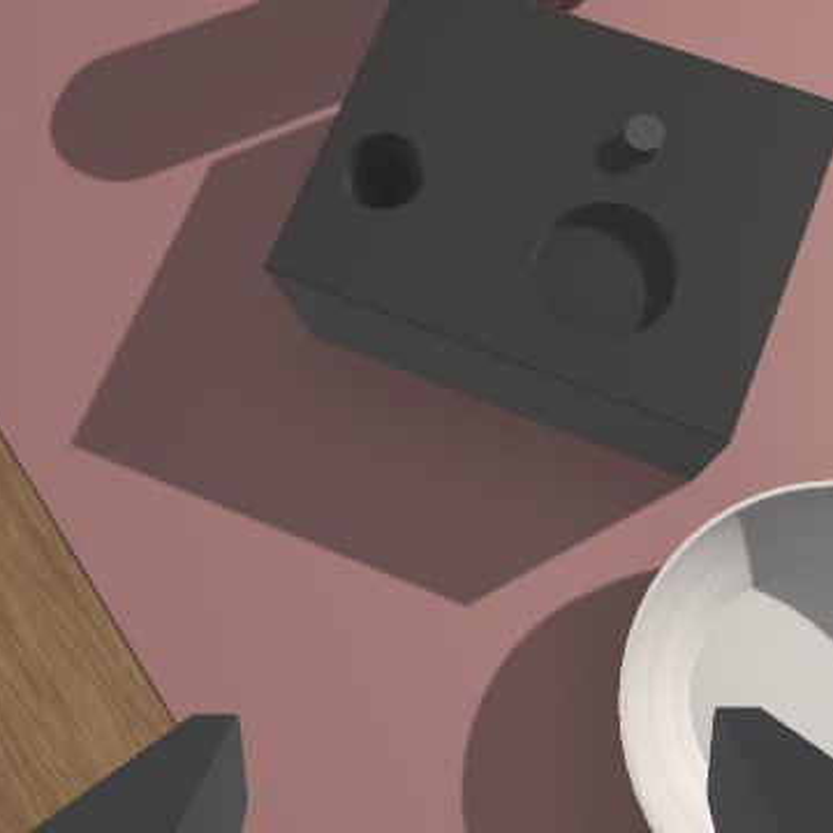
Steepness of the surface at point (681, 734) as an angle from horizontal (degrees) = 42
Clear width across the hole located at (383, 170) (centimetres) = 3
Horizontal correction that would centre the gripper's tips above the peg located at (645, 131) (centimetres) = 17
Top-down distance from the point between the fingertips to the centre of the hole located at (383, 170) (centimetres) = 16
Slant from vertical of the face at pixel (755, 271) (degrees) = 90
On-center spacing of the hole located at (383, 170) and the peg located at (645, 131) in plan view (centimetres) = 8
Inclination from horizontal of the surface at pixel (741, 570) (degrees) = 44
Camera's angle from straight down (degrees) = 15
